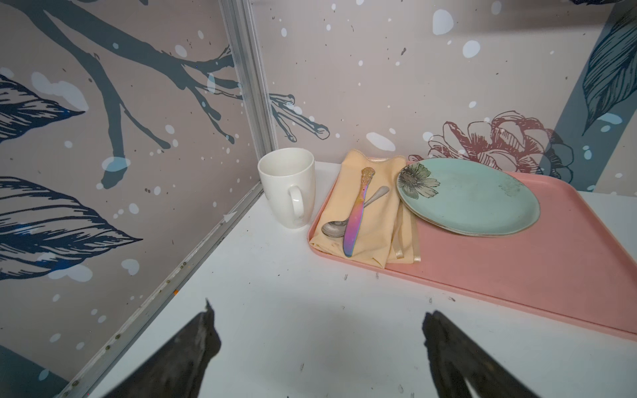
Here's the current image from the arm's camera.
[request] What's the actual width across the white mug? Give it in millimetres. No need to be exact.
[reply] About 72 millimetres
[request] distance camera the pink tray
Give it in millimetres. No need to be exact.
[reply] About 265 millimetres
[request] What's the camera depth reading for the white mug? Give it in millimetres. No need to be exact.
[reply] About 296 millimetres
